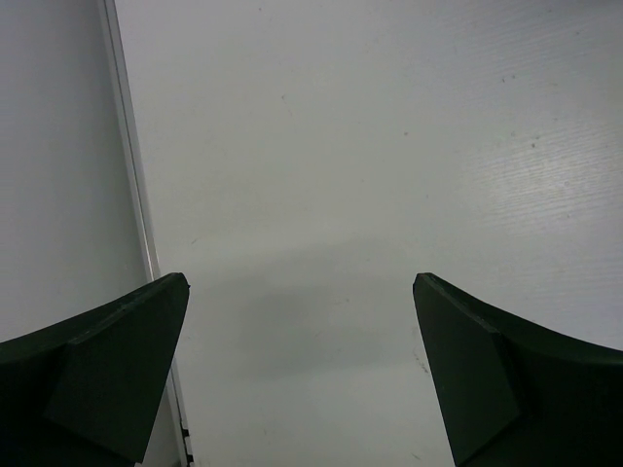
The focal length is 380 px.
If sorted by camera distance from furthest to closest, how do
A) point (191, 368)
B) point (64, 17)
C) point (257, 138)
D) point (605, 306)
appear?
point (64, 17)
point (191, 368)
point (257, 138)
point (605, 306)

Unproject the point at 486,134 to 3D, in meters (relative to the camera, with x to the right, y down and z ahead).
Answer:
(0.141, -0.085, 0.309)

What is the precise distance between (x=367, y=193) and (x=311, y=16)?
17.5cm

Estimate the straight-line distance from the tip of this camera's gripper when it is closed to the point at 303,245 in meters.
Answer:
0.213

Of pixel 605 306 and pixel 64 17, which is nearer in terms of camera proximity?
pixel 605 306

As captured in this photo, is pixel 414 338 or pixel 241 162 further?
pixel 241 162

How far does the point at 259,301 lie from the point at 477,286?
0.202 metres

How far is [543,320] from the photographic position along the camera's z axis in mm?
300

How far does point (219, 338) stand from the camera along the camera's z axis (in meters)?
0.395

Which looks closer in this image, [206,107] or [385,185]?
[385,185]

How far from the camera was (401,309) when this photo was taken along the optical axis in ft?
1.101

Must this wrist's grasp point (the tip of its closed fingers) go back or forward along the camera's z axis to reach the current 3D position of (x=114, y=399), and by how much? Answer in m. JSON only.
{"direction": "back", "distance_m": 0.053}

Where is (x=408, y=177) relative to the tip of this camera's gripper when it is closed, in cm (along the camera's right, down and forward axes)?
(8.7, -6.9, 18.0)

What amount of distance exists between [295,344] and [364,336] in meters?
0.069

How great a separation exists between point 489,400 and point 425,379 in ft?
0.868

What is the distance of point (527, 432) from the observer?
0.237 feet

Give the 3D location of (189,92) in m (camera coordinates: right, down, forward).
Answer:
(-0.131, -0.153, 0.396)

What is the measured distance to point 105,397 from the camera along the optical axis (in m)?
0.092

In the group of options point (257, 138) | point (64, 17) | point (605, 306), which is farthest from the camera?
point (64, 17)

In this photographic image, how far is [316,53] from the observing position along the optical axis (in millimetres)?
352

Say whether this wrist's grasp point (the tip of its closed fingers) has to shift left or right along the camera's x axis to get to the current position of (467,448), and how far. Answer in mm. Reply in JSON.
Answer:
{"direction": "right", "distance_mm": 47}

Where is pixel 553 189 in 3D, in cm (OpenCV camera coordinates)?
(18.7, -3.9, 29.5)

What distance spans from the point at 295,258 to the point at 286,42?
207mm

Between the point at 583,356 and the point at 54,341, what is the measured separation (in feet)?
0.338

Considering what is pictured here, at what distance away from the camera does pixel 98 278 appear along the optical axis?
45.9 centimetres

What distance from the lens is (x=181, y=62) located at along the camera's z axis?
0.398 meters

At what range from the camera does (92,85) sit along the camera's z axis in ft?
1.629
